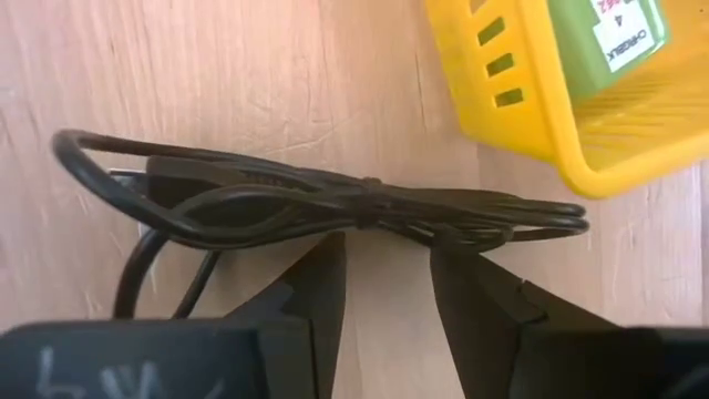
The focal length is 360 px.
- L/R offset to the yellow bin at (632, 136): Right 5.2 centimetres.
